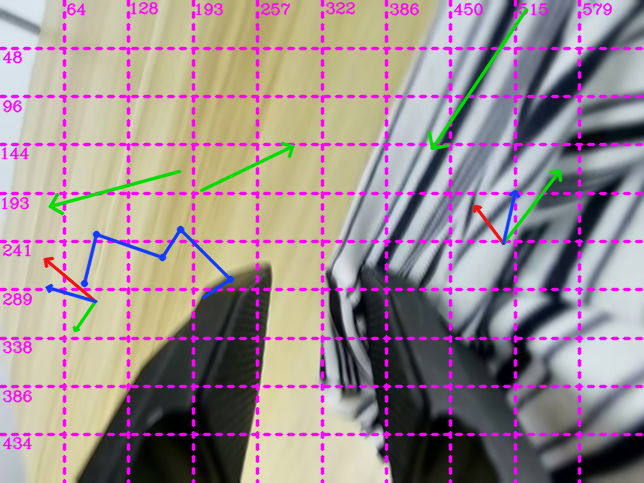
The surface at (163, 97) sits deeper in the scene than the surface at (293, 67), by 7.2cm.
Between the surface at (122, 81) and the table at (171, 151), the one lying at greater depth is the surface at (122, 81).
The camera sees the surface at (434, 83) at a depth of 8.5cm.
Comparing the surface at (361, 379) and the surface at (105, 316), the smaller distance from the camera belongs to the surface at (361, 379).
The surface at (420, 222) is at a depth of 8.6cm.
